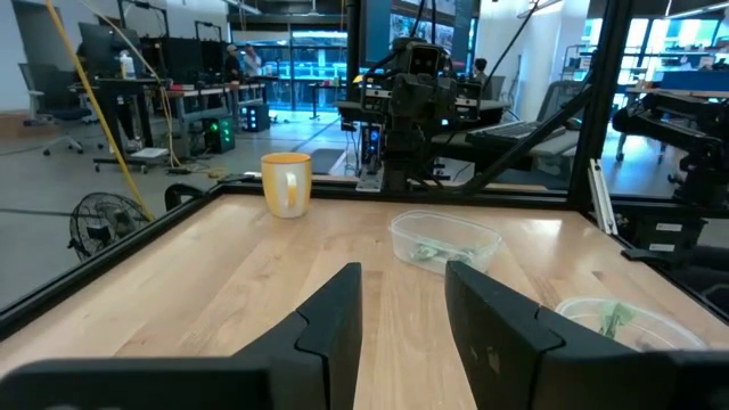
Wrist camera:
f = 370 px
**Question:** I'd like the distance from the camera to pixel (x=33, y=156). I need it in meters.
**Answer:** 4.526 m

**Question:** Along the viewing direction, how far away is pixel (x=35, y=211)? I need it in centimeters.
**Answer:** 286.6 cm

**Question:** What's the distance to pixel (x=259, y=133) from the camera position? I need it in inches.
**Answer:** 217.0 in

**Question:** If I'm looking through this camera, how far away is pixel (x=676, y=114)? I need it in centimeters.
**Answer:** 71.6 cm

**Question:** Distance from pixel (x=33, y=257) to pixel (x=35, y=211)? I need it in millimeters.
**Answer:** 947 mm

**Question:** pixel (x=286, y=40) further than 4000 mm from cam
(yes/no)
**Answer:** Yes

